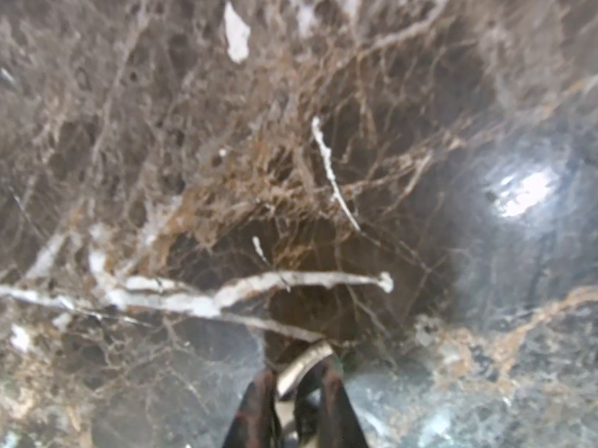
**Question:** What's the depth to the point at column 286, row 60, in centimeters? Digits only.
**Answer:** 7.9

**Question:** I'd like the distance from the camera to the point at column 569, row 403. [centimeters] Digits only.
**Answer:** 9.8

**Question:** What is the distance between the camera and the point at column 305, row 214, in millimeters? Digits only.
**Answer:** 90

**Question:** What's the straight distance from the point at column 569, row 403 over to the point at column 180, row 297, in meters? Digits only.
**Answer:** 0.108

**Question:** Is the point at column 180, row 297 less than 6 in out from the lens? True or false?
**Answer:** True

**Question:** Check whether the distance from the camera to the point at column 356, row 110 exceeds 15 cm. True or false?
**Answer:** False

